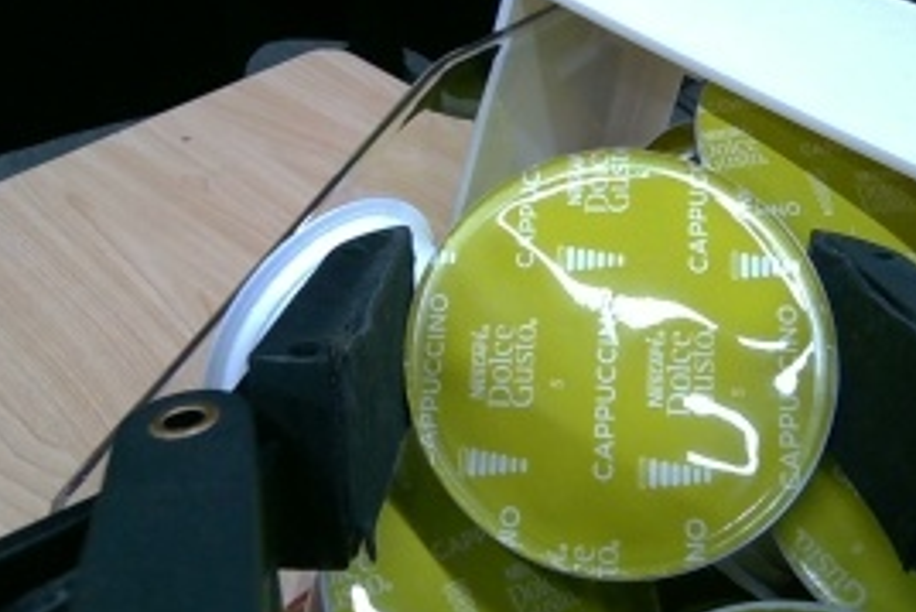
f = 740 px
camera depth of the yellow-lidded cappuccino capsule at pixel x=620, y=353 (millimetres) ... 82
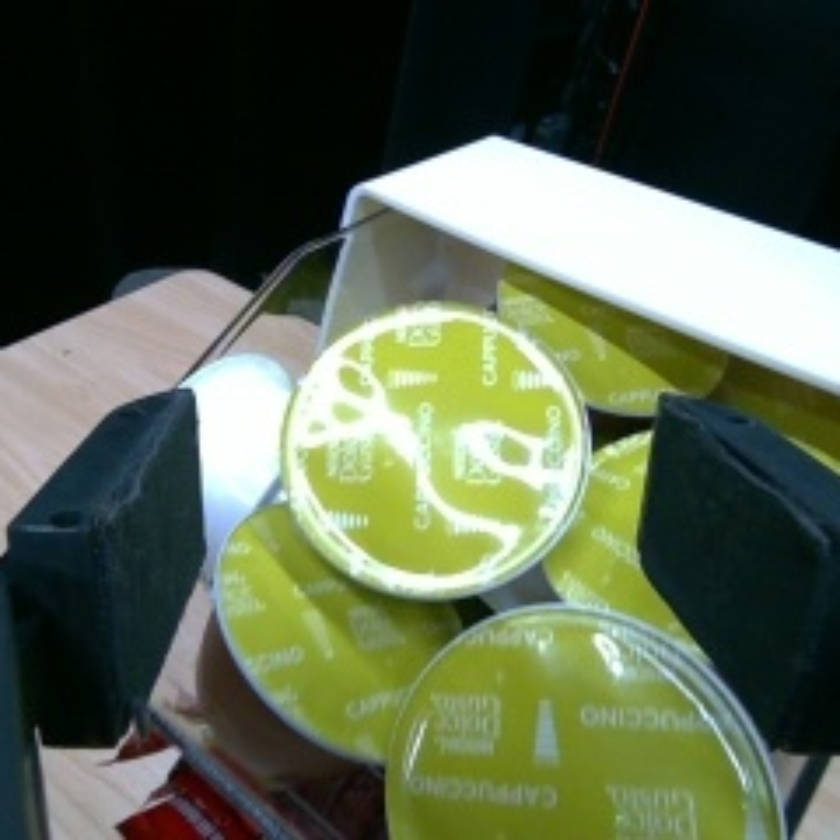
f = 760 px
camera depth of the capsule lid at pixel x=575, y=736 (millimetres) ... 106
